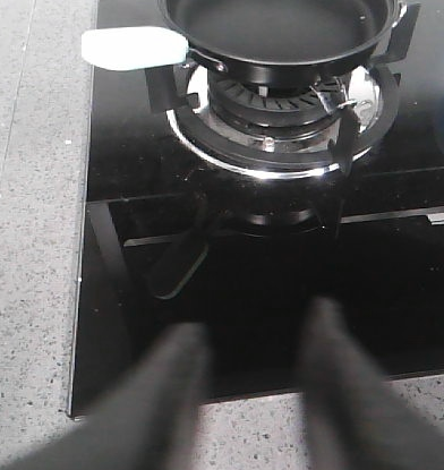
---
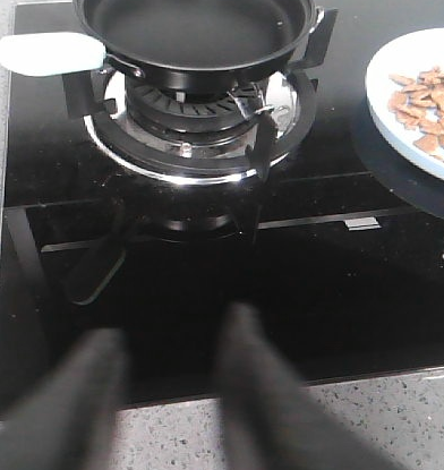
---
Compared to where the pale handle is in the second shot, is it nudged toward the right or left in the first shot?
right
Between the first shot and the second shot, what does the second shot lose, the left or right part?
left
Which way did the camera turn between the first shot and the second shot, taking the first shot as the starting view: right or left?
right
